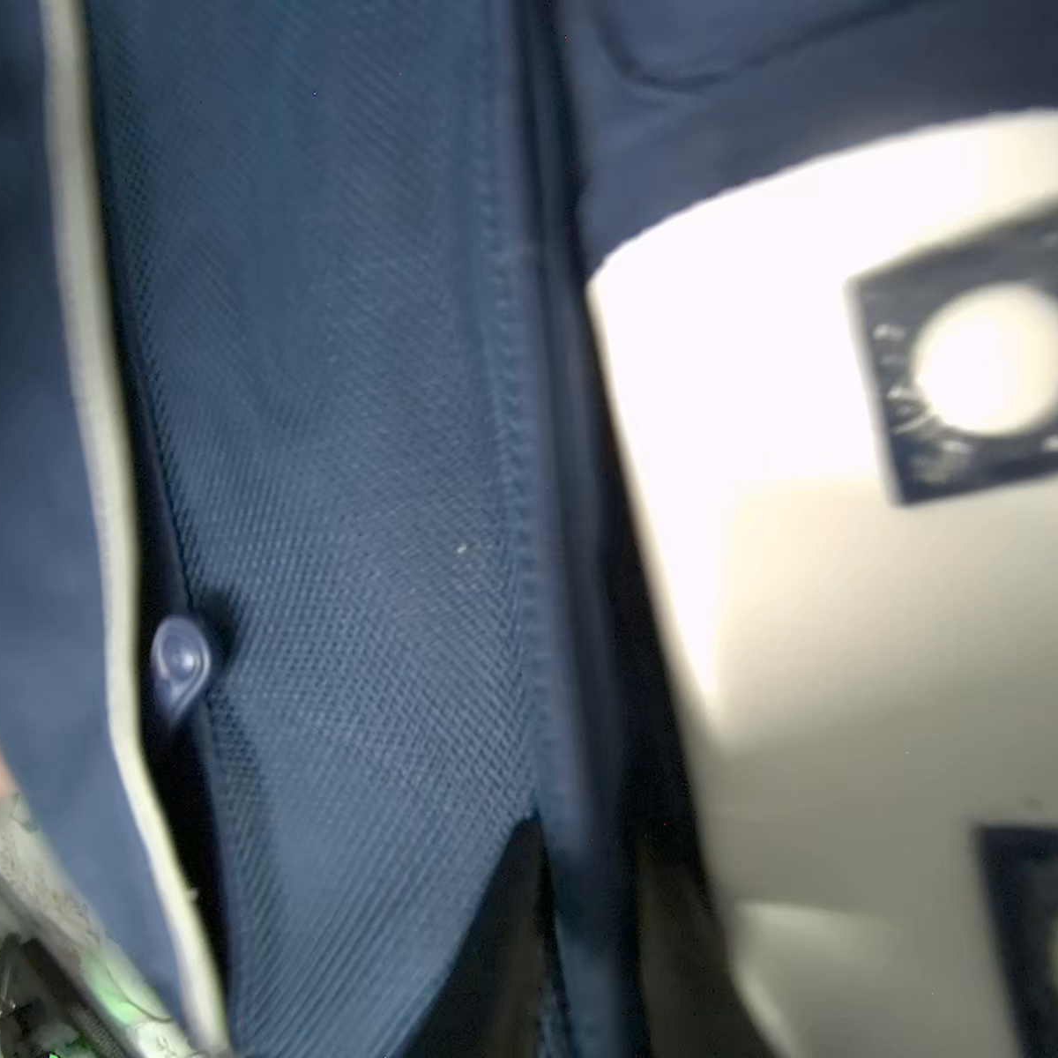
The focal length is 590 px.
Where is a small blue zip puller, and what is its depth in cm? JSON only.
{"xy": [182, 664], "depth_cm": 11.0}
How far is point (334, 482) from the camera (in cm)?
9.7
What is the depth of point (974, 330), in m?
0.064
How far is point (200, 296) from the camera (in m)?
0.109
